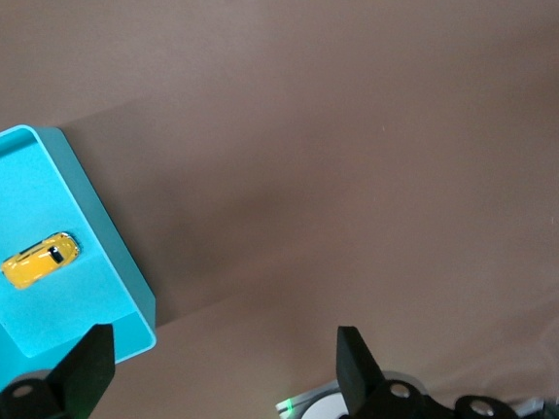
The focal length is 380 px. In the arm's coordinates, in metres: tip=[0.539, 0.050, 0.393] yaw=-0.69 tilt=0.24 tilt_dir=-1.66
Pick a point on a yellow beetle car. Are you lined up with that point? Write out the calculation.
Yellow beetle car: at (54, 253)
Where the gripper would land: (204, 156)
Gap right in the image ≈ -0.213 m
Gap up in the image ≈ -0.116 m
Image right, in the arm's axes = (cos(yaw), sin(yaw)) = (cos(-0.69), sin(-0.69)) = (0.771, -0.637)
Image up, in the arm's axes = (-sin(yaw), cos(yaw)) = (0.637, 0.771)
Move = gap right * image right + gap up * image up = -0.213 * (0.771, -0.637) + (-0.116) * (0.637, 0.771) = (-0.238, 0.046) m
Goal = tip + move = (0.539, 0.050) + (-0.238, 0.046) = (0.301, 0.096) m
Distance to move = sqrt((-0.238)^2 + 0.046^2) = 0.242 m
Lined up (within 0.02 m)? 0.242 >= 0.02, so no
